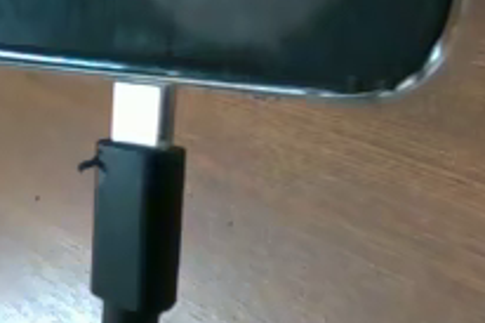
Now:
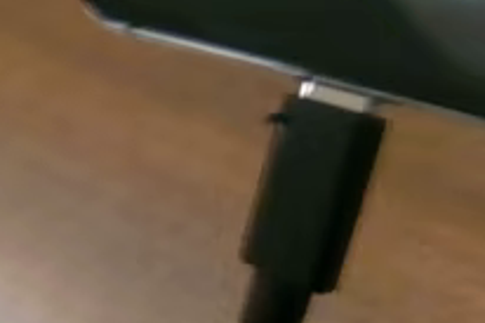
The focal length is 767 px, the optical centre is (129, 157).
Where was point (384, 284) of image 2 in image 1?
[453, 233]
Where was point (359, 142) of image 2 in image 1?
moved
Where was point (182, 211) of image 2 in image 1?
[255, 179]
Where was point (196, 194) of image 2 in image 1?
[266, 161]
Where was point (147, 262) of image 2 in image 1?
[228, 233]
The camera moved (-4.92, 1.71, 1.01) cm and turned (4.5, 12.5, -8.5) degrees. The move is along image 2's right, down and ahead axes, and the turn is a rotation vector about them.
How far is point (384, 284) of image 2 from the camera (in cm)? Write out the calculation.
Match in image 1: (453, 233)
Lens distortion: small
With the camera's turn undone = (453, 233) rotated by (-4.5, -12.5, 8.5) degrees = (255, 321)
Shift in x = 255 - 384 = -129 px
Pixels from centre = 255 - 129 = 126 px
Depth = (focal length · move right - pixels from centre · move ahead) / shift = (767 · (-4.92) - 126 · 1.01) / (-129) = (-3773.64 - 127.26) / (-129) = -3900.9 / (-129) = 30.2 cm
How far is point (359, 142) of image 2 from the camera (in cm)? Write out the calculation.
Match in image 1: it moved, so can't triangulate
Depth ≈ 8.2 cm
